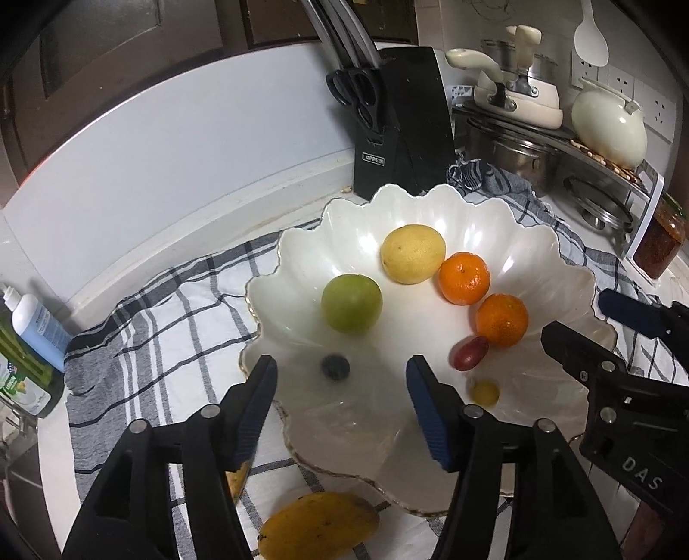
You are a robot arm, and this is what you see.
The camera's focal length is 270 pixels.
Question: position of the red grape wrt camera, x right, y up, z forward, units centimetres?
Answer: (9.6, -4.5, 18.0)

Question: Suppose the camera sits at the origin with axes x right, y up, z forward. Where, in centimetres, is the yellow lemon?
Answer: (6.1, 3.3, 21.8)

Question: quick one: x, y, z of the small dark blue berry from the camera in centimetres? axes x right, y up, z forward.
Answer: (-0.5, -5.5, 19.3)

